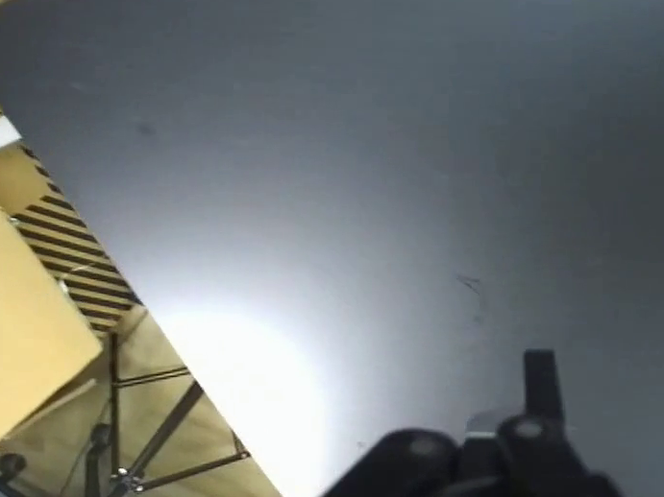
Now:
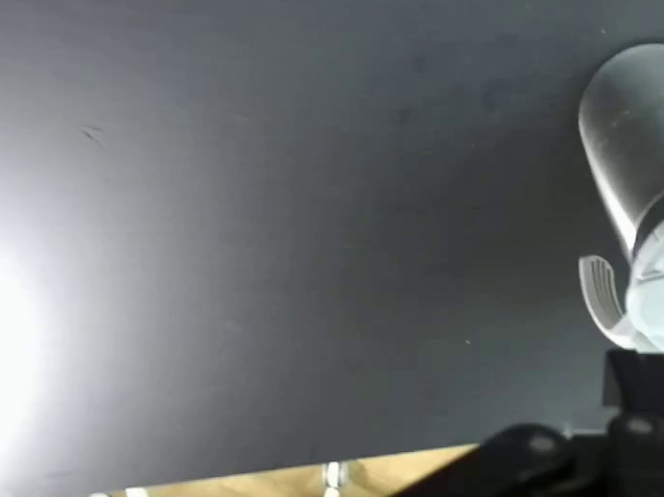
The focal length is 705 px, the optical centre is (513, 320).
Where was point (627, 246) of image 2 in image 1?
out of view
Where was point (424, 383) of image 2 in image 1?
out of view
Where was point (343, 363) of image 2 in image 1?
out of view
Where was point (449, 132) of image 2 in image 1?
out of view
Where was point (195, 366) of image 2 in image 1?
hidden
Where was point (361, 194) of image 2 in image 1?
out of view
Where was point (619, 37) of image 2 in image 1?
out of view
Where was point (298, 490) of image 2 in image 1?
out of view
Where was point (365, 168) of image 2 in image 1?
out of view
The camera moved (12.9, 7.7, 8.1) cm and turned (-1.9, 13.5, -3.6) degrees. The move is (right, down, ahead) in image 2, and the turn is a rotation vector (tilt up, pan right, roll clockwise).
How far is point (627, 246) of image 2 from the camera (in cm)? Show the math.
Match in image 1: out of view, so can't triangulate
Depth by eye ≈ 34.8 cm
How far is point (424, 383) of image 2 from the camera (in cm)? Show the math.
Match in image 1: out of view, so can't triangulate
Depth by eye ≈ 66.1 cm
